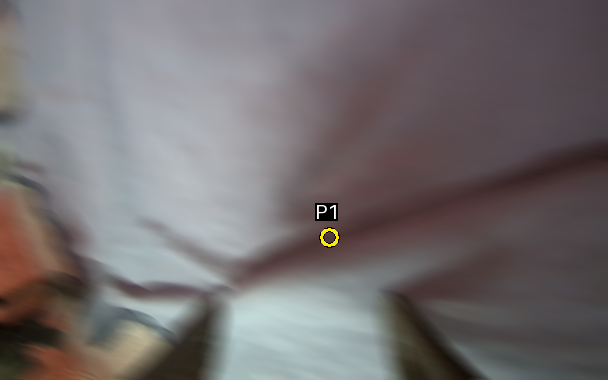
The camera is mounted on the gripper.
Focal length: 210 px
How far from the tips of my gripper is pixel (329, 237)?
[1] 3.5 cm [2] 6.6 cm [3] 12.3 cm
[1] 3.5 cm
